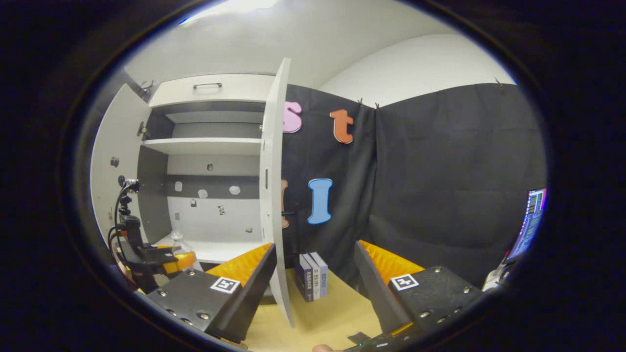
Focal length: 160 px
Roughly how much farther back than pixel (x=241, y=164) is pixel (x=411, y=190), in cm? 15.4 cm
Say the depth of pixel (x=218, y=206). (Unit: cm) 61.4 cm
Less than 100 cm between the lens and pixel (x=284, y=131)? Write 1 for yes and 0 for no. 1
Which sits in front relative to the camera, pixel (x=253, y=214) or pixel (x=391, y=113)? pixel (x=253, y=214)
distance from camera to pixel (x=309, y=195), in cm? 90.6 cm
